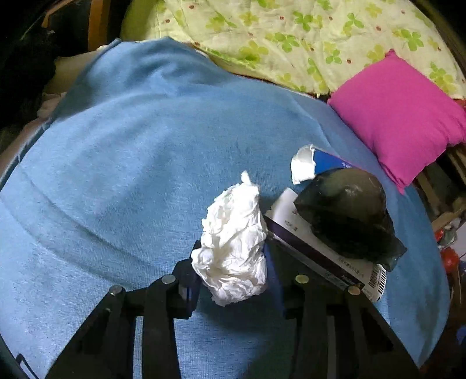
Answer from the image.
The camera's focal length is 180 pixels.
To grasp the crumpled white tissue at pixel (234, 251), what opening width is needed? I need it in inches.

1.5 in.

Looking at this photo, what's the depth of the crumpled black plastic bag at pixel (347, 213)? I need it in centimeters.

9.5 cm.

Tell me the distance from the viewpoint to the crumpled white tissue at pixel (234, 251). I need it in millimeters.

97 mm.

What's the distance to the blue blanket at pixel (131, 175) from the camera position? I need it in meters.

0.147 m.

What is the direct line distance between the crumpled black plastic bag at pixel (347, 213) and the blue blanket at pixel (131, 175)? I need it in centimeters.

17.6 cm.

